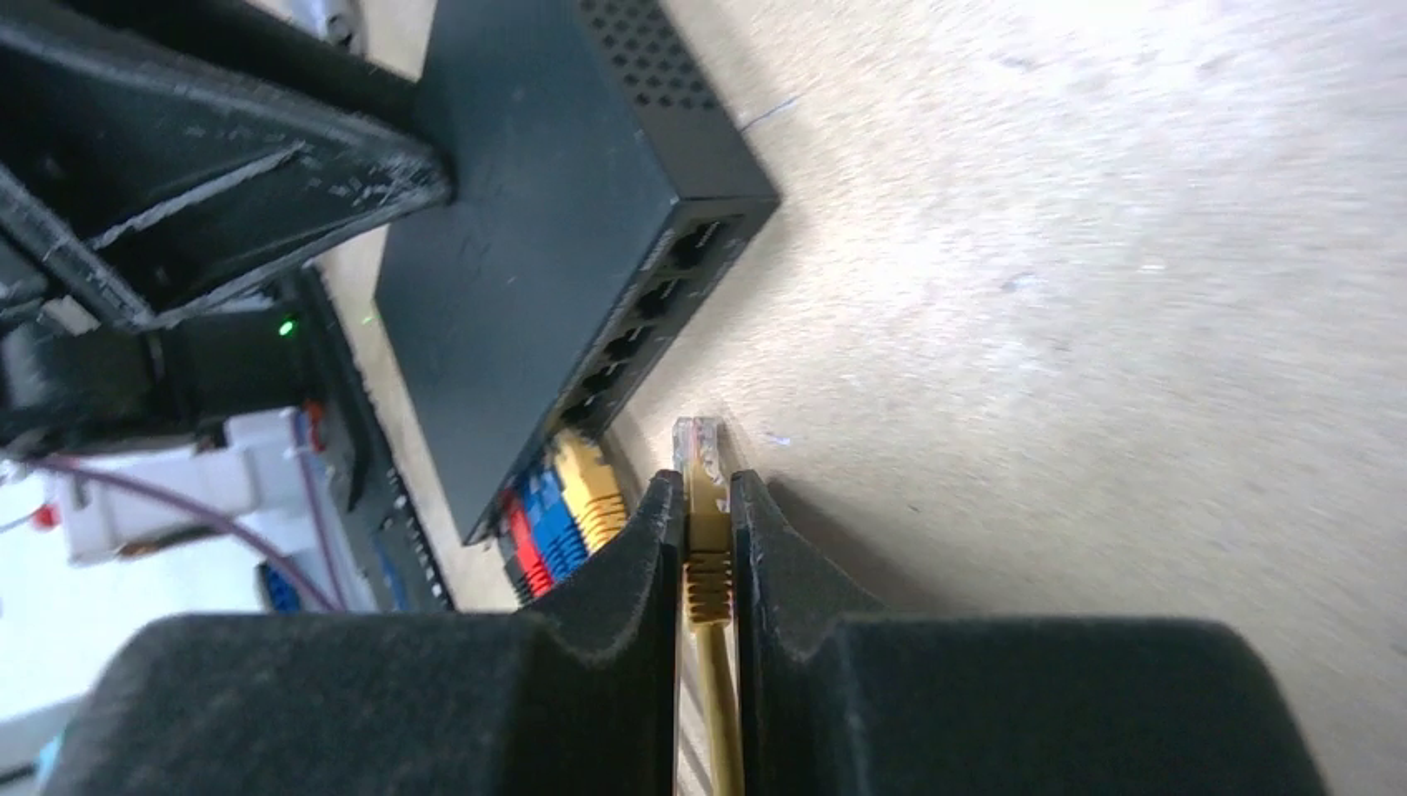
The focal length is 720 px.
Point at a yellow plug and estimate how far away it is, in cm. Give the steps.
Location: (583, 471)
Edge pixels: (565, 498), (614, 475)
Size in the image = sqrt((614 - 565)**2 + (498 - 475)**2) = 54 px
Actual size ~ 1.4 cm
Distance from the camera = focal length * actual size / size in the image = 720 * 1.4 / 54 = 18.7 cm
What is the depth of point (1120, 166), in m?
0.09
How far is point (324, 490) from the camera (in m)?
0.51
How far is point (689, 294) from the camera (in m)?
0.15
